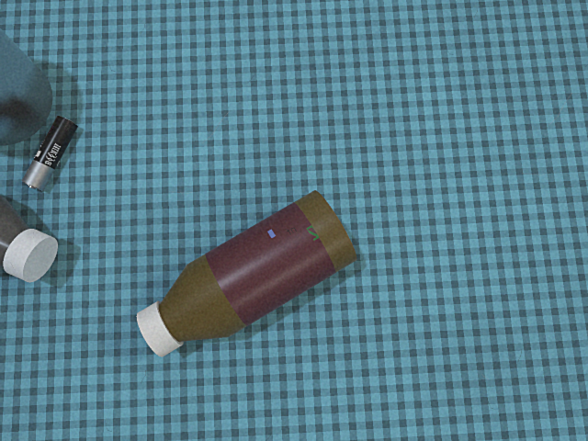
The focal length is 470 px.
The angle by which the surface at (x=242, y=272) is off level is 4 deg.
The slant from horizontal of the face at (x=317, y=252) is 24 deg.
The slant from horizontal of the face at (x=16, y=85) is 88 deg.
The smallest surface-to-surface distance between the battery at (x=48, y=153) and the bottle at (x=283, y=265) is 4.3 in.
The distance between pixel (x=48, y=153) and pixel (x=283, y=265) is 7.0 in.
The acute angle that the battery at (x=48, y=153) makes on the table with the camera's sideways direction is 66 deg.
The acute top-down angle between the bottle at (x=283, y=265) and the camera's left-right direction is 31 deg.
